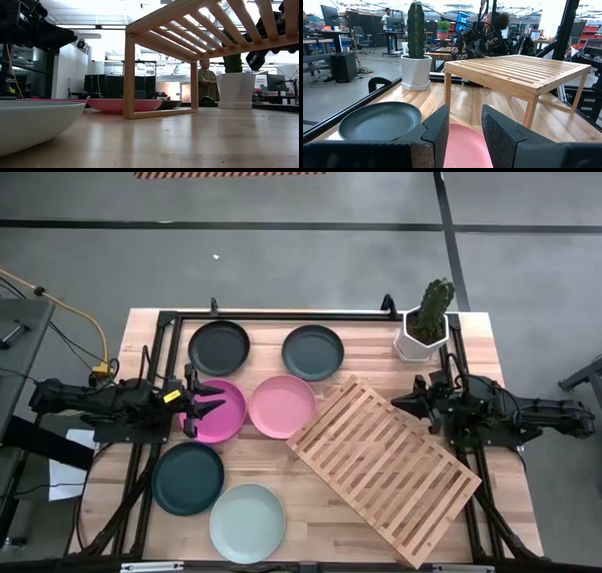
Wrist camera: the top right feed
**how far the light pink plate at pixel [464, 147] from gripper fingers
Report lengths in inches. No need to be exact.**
11 inches

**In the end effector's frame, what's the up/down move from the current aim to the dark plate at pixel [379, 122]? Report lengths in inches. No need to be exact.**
7 inches down

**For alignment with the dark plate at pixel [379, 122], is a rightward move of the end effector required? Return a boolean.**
false

